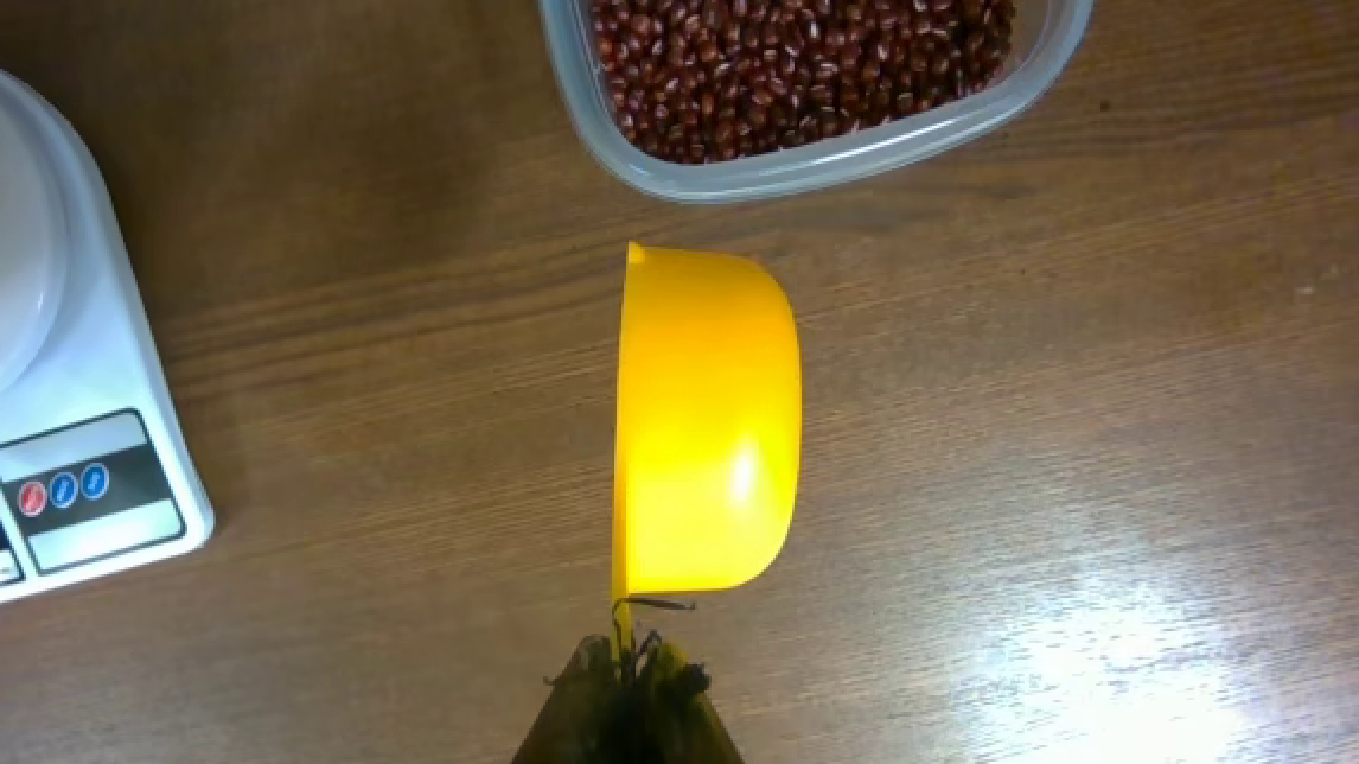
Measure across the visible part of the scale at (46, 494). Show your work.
True size: about 19.6 cm
Opposite edges: (49, 105), (49, 589)
Size in the image = 589 - 105 = 484 px
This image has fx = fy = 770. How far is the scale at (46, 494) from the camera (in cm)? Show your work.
Depth = focal length * true size / size in the image = 770 * 19.6 / 484 = 31.2 cm
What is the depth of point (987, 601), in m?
0.310
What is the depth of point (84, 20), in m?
0.318
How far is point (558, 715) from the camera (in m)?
0.072
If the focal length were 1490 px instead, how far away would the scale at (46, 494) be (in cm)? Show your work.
Depth = focal length * true size / size in the image = 1490 * 19.6 / 484 = 60.3 cm
